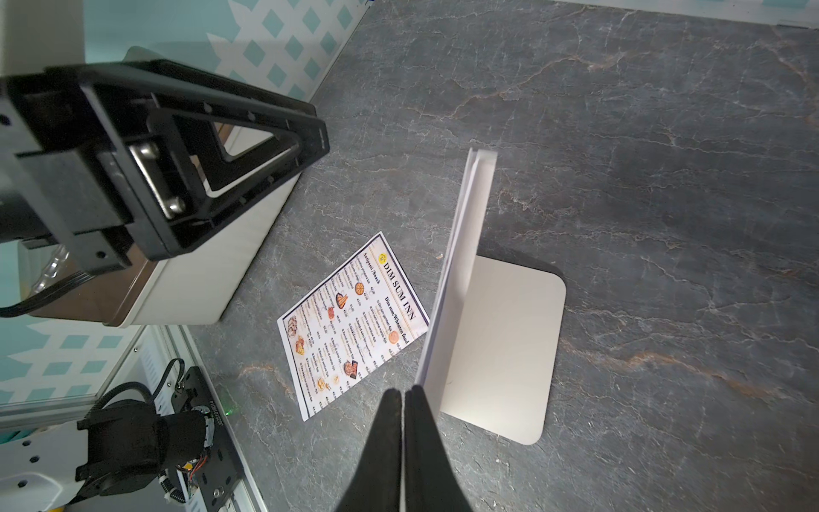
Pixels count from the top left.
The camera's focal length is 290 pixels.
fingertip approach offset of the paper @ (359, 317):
9 in
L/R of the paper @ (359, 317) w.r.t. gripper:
Left
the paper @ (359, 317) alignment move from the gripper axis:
Left by 2 in / down by 6 in
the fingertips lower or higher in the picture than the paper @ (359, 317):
Lower
